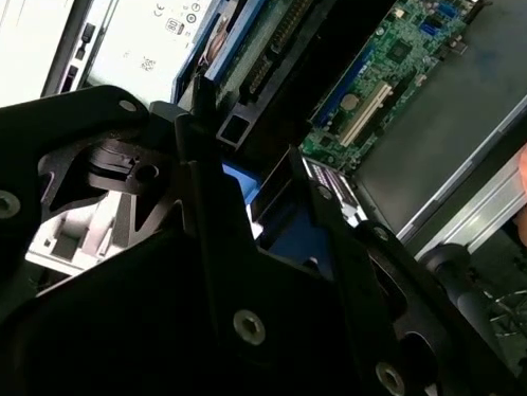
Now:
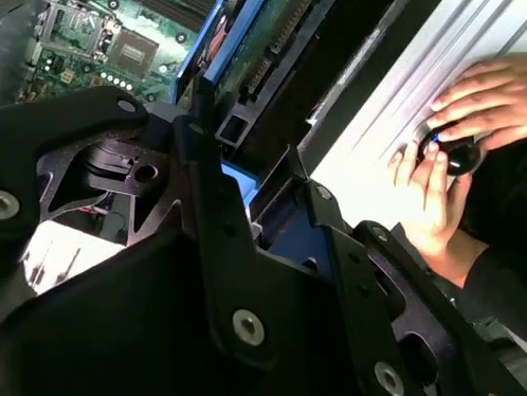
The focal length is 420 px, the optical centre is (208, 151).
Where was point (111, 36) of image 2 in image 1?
hidden
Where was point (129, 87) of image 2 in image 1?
hidden
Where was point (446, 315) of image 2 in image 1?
on the gripper
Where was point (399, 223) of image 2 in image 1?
[522, 208]
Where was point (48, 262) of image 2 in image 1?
hidden
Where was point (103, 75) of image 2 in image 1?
hidden
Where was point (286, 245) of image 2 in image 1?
on the gripper
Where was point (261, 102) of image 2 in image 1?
moved
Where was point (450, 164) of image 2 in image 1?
out of view
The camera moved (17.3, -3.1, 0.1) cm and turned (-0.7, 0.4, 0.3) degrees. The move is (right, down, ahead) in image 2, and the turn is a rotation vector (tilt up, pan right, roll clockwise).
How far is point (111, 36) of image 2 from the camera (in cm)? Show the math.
Same point in image 1: hidden, so can't triangulate
Estimated depth ≈ 42.8 cm
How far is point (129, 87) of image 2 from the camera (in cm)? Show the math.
Same point in image 1: hidden, so can't triangulate
Estimated depth ≈ 45.2 cm
